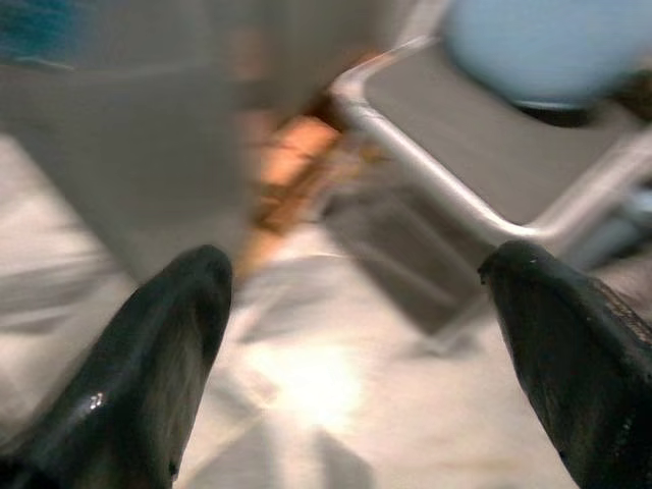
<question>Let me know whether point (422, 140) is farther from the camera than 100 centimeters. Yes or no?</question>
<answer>No</answer>
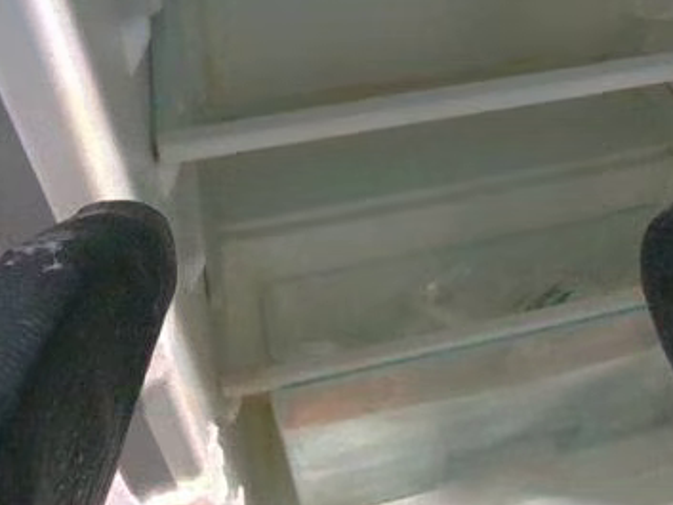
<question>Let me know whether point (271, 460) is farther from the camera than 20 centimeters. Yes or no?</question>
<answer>Yes</answer>
